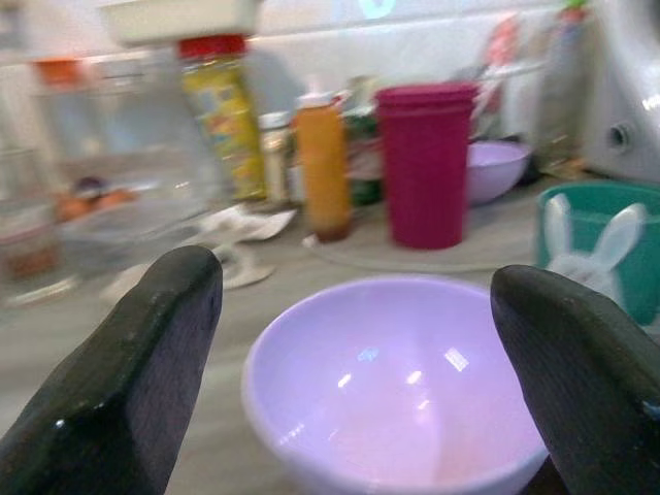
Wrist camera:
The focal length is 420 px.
[request] What's the depth of pixel [613, 315] in this frame?
a) 7 cm
b) 3 cm
[reply] a
[request] What's the depth of pixel [228, 72] in this frame?
a) 27 cm
b) 57 cm
c) 120 cm
[reply] b
[request] What's the depth of pixel [339, 73] in this frame?
a) 66 cm
b) 39 cm
c) 113 cm
[reply] a
[request] What's the depth of pixel [256, 368] in this frame?
a) 34 cm
b) 11 cm
c) 7 cm
d) 20 cm
[reply] d
